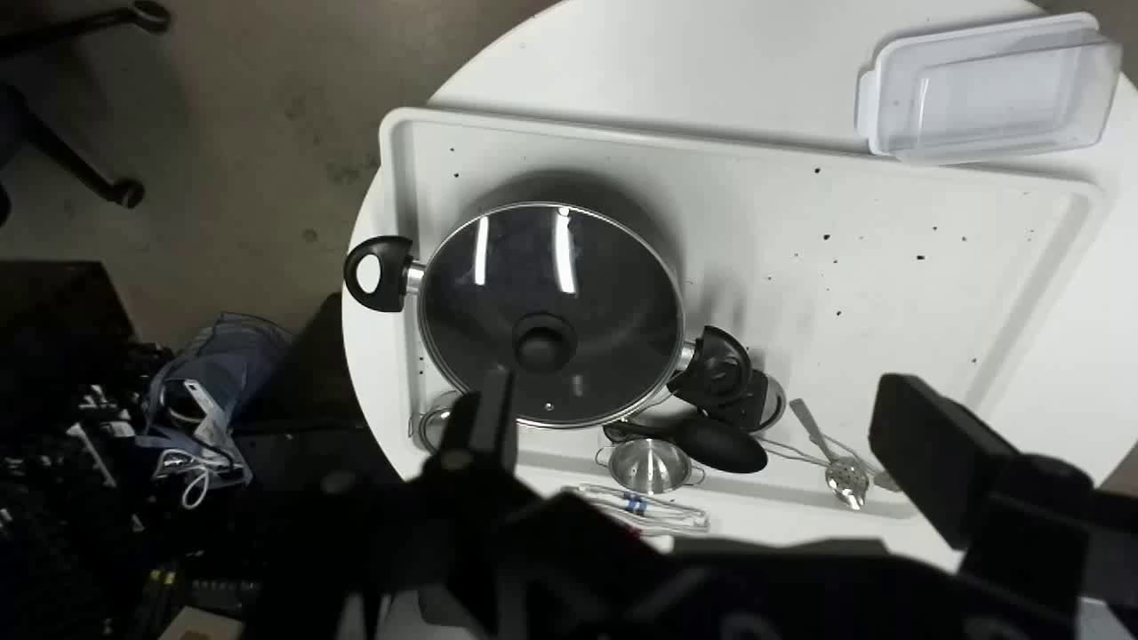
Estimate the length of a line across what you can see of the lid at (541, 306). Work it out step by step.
Real span: about 24.6 cm
Edge pixels: (436, 251), (670, 375)
Apparent span = sqrt((670 - 436)^2 + (375 - 251)^2) = 265 px
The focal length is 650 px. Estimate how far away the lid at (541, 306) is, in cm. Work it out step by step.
Depth = focal length * real span / apparent span = 650 * 24.6 / 265 = 60.3 cm
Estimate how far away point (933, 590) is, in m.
0.084
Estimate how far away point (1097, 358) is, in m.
0.678
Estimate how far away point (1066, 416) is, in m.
0.721
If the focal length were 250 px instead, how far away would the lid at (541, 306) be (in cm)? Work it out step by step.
Depth = focal length * real span / apparent span = 250 * 24.6 / 265 = 23.2 cm
